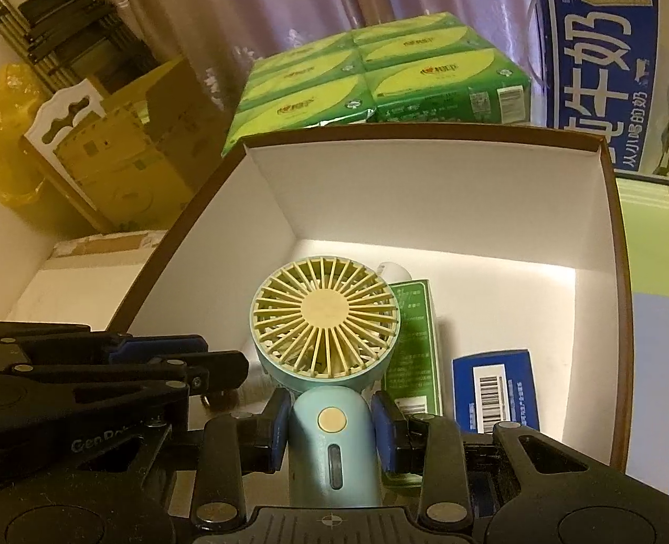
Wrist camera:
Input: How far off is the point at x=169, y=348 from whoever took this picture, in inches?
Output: 7.4 inches
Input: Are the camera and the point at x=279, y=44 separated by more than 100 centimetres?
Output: yep
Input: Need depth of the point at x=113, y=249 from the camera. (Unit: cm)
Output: 102.7 centimetres
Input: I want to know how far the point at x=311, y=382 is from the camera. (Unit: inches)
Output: 5.0 inches
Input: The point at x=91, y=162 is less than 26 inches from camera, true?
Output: nope
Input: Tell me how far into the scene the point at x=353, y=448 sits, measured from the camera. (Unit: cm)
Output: 11.2 centimetres
